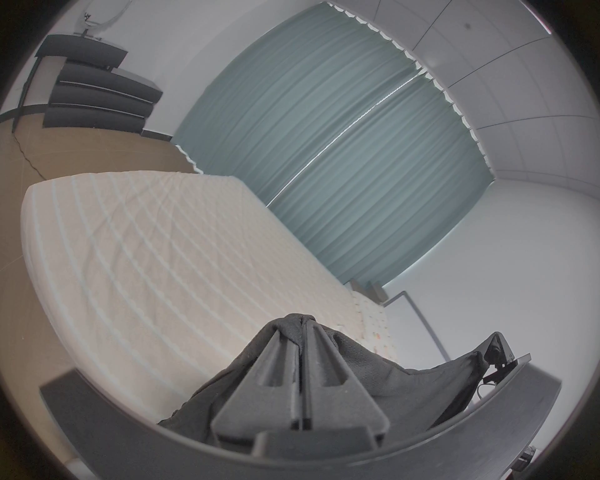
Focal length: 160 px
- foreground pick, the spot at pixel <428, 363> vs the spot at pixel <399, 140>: spot at pixel <428, 363>
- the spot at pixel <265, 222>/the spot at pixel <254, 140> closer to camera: spot at pixel <265, 222>
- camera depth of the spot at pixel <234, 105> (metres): 1.4
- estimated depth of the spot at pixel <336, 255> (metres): 1.8
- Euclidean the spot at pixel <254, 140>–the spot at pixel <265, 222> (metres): 1.0
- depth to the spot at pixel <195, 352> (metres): 0.3
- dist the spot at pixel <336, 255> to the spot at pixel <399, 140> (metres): 1.5
